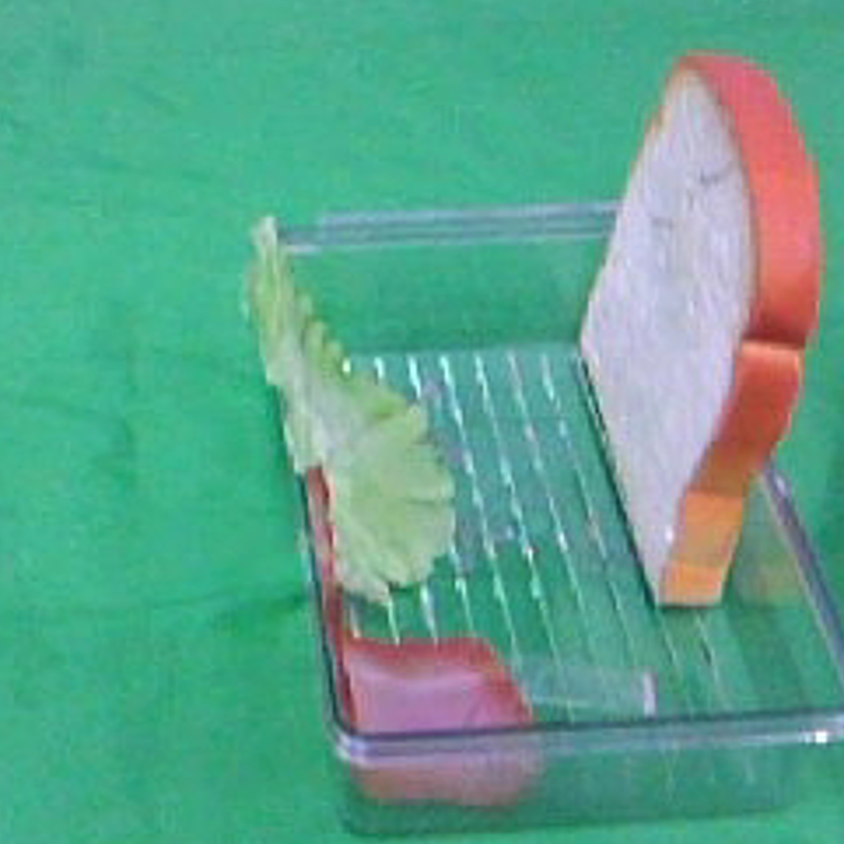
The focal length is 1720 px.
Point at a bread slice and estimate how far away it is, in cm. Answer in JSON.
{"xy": [709, 281], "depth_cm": 45.7}
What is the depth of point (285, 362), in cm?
51.8
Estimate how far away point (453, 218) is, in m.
0.555
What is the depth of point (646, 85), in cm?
68.3
